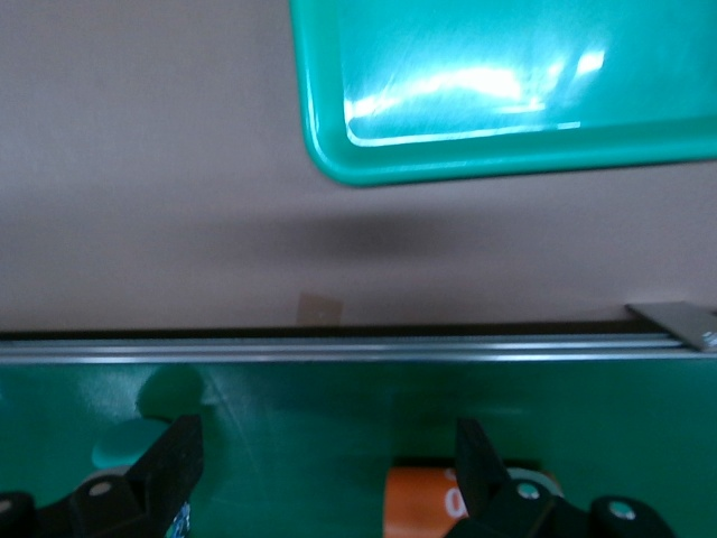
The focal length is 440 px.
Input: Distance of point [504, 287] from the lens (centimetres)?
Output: 26.8
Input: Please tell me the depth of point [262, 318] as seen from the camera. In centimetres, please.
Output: 29.5
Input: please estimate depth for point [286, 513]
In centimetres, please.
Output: 24.8
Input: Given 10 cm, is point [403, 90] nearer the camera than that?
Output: No.
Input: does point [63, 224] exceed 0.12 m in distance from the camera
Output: Yes.
